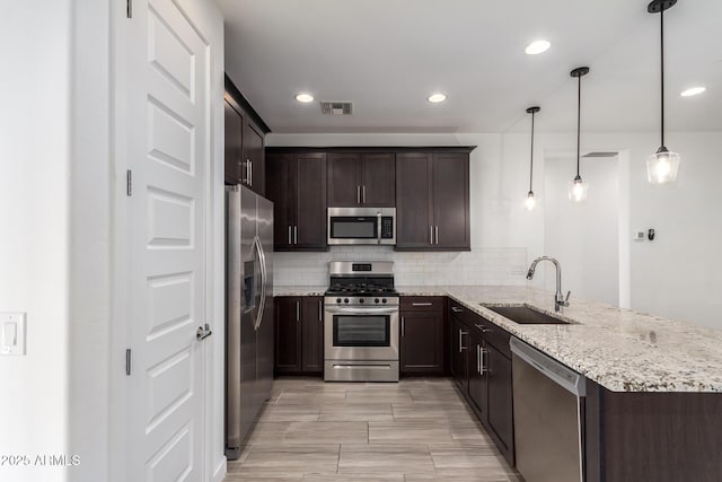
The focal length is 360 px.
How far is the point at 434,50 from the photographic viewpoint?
2412 millimetres

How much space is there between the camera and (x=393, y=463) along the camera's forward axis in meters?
2.29

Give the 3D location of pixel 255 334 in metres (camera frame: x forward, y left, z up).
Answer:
(2.65, 0.78, -0.69)

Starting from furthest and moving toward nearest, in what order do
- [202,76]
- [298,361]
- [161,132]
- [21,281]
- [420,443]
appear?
[298,361]
[420,443]
[202,76]
[161,132]
[21,281]

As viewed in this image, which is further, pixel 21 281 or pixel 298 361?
pixel 298 361

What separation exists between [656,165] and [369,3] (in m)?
1.82

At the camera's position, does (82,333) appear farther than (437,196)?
No

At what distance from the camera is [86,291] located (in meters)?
1.04

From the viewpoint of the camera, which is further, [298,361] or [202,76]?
[298,361]

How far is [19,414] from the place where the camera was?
98 cm

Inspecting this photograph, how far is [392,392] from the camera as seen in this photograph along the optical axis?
3418 mm

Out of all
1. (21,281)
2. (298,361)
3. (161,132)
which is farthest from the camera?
(298,361)

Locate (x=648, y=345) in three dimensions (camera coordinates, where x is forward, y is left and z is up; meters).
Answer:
(1.64, -1.32, -0.48)

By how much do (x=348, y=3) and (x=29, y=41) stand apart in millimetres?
1477

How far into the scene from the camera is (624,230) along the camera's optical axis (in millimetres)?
4309

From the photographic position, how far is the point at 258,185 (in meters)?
3.16

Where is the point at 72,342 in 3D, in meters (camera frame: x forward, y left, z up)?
(1.00, 0.81, -0.28)

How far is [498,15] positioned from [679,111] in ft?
9.63

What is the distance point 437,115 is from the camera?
12.1 feet

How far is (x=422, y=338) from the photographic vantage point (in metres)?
3.75

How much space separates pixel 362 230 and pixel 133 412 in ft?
9.51

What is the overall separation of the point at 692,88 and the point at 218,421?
177 inches

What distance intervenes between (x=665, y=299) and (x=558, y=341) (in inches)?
146
